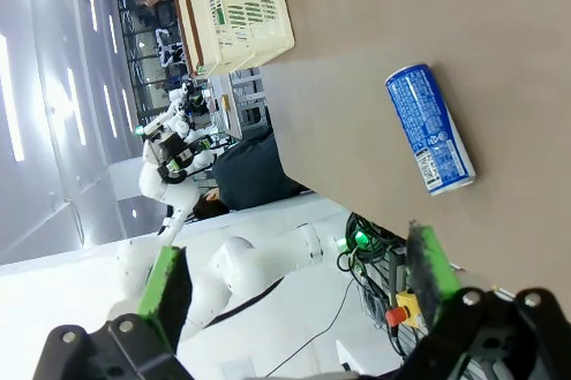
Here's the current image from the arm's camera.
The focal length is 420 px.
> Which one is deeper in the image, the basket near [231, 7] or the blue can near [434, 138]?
basket
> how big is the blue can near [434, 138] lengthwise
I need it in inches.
5.2
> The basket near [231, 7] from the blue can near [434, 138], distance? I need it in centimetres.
55.9
